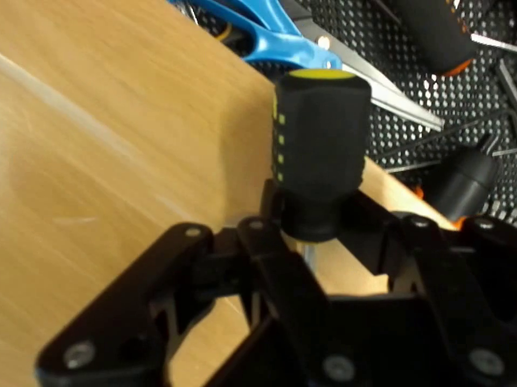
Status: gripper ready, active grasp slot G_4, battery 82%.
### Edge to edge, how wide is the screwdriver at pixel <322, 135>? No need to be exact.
~32 millimeters

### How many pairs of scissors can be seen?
There is one pair of scissors.

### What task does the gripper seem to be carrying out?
It seems to be picking up or moving a hand tool with a black handle.

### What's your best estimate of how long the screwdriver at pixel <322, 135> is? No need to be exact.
~63 millimeters

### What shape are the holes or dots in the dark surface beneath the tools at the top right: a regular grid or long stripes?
They form a regular grid of small dots.

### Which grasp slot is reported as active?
G_4

